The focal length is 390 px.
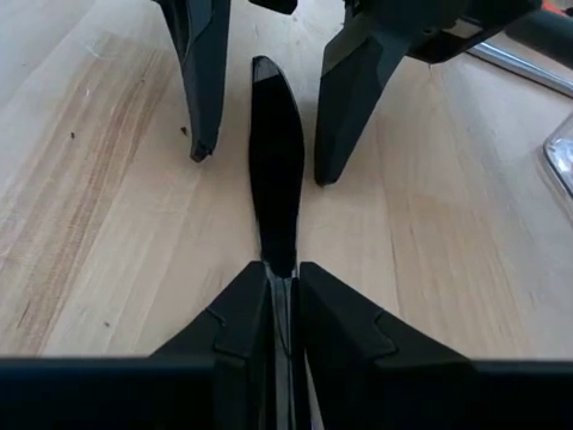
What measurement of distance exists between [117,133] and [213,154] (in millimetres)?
34

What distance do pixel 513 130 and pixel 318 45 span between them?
0.321ft

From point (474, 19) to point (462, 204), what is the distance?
0.221ft

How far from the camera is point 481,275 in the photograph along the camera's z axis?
0.14m

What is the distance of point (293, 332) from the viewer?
0.10 metres

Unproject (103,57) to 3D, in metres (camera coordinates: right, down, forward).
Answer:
(-0.073, -0.062, 0.146)

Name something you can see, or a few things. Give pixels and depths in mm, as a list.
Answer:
- slim black-handled utensil [275, 142]: 150 mm

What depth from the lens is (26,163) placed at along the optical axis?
0.363 feet

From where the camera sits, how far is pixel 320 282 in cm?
9.2

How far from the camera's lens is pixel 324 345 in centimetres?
8.3

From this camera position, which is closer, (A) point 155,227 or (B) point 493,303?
(A) point 155,227

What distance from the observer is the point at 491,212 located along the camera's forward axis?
14.7 centimetres

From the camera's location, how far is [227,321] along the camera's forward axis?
0.07m

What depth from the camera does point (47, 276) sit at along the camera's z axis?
94 millimetres

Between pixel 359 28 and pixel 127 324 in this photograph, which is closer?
pixel 127 324

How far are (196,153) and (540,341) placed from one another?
0.425ft

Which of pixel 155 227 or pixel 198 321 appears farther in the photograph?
pixel 155 227

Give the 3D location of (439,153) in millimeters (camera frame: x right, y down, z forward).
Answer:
(61, -25, 161)
